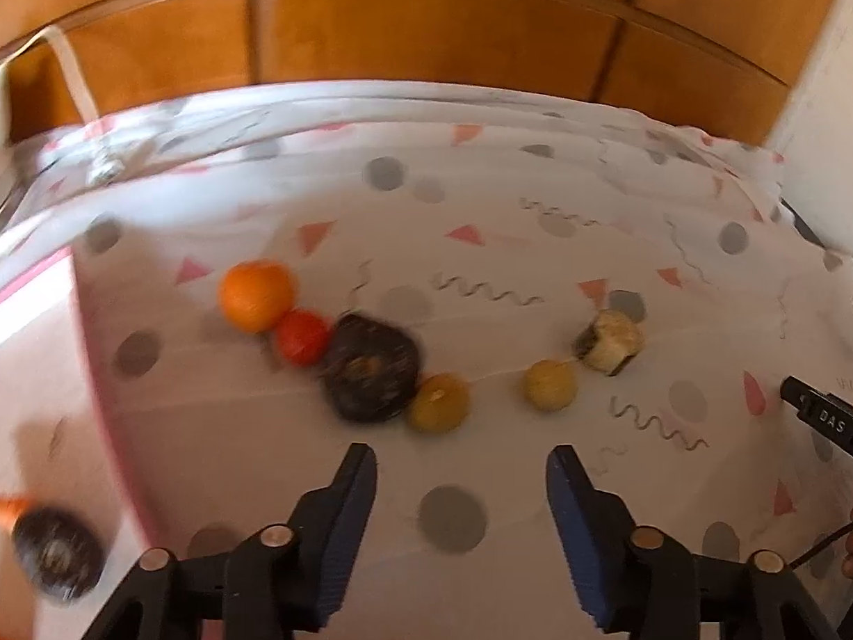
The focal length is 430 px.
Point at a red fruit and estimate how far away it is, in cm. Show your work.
Position in the image: (302, 335)
Edge pixels: (284, 361), (317, 315)
Size in pixels = √((317 - 284)² + (361 - 315)²) = 57 px
Real size ≈ 2.7 cm
Distance = focal length · real size / size in pixels = 430 · 2.7 / 57 = 20.4 cm
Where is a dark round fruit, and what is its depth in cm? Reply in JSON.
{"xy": [370, 369], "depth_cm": 18.5}
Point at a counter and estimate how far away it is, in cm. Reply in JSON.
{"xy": [498, 247], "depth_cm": 28.8}
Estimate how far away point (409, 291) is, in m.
0.250
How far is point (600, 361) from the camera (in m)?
0.236
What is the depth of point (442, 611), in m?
0.148
